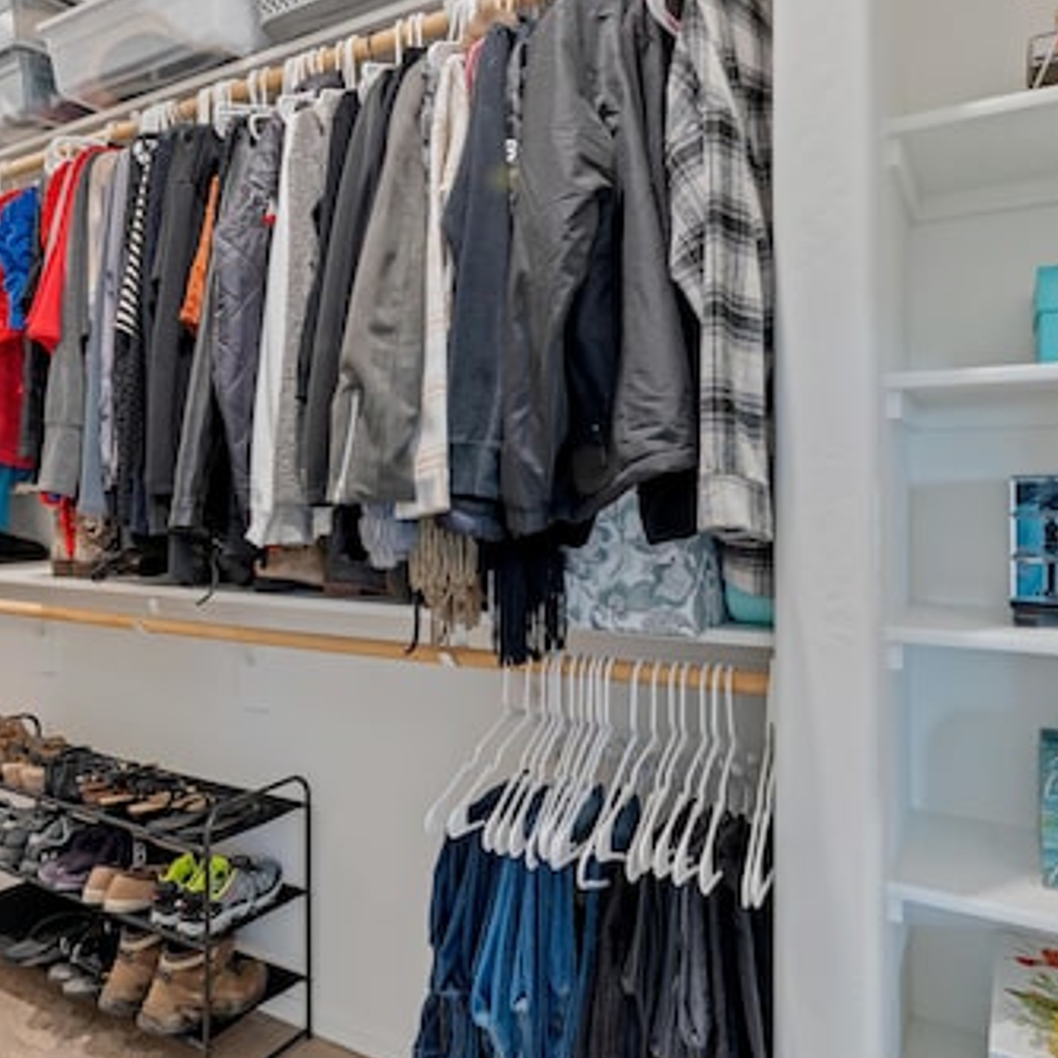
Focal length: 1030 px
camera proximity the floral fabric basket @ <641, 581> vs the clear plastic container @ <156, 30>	floral fabric basket
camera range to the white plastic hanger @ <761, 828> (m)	1.31
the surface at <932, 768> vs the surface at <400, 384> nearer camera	surface at <400, 384>
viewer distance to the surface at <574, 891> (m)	1.35
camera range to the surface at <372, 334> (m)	1.28
